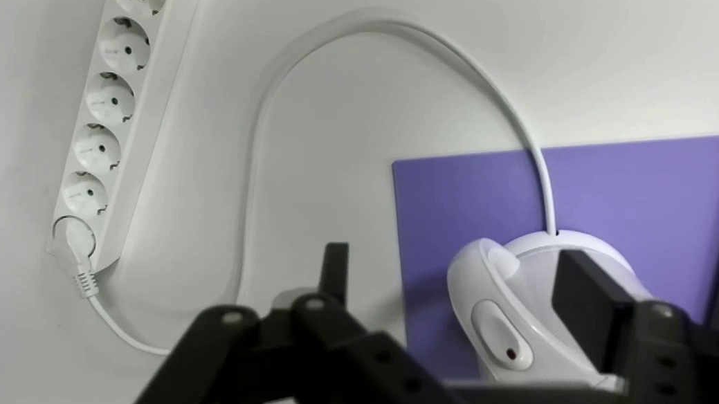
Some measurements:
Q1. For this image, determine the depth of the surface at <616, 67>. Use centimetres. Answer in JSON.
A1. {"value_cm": 36.6}

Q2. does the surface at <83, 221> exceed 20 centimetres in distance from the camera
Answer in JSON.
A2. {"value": true}

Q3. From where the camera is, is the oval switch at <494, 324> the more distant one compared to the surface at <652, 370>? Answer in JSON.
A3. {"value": true}

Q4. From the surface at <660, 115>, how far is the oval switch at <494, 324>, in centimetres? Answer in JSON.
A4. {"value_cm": 20.1}

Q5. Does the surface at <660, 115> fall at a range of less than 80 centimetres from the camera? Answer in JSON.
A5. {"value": true}

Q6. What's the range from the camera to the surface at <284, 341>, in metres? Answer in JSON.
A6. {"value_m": 0.114}

